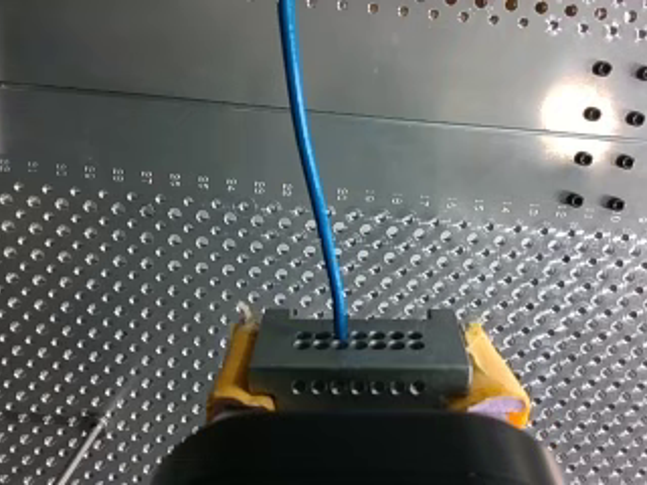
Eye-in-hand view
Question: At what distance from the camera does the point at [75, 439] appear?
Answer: 504 mm

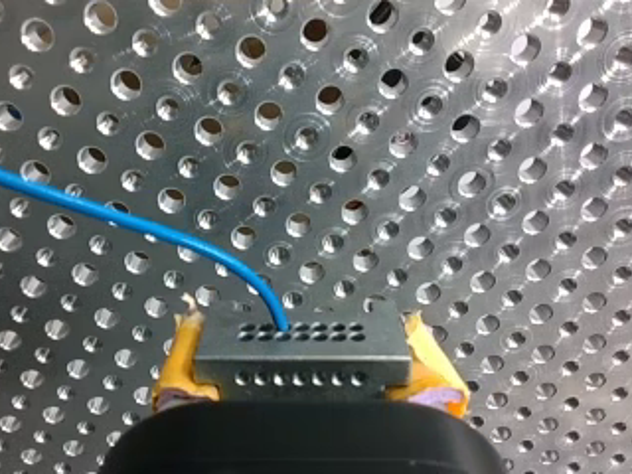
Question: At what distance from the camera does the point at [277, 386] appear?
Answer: 113 mm

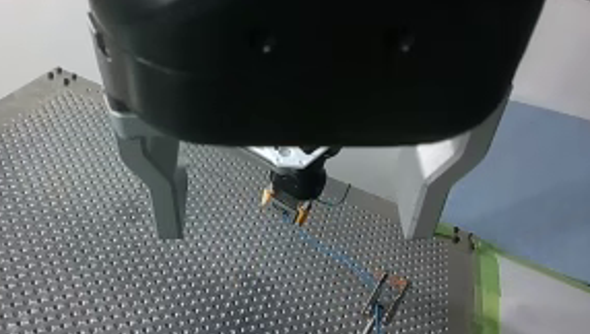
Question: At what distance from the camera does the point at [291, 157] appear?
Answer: 701 mm

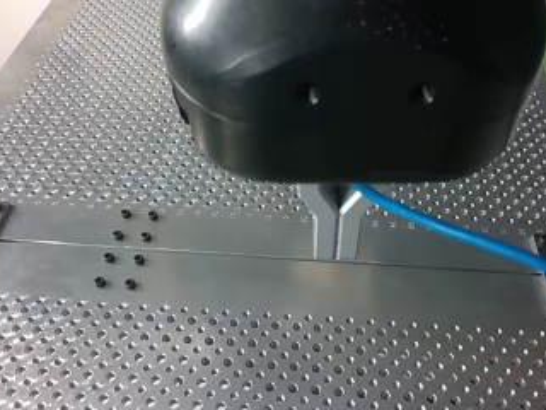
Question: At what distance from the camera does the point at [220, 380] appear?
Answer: 453 mm

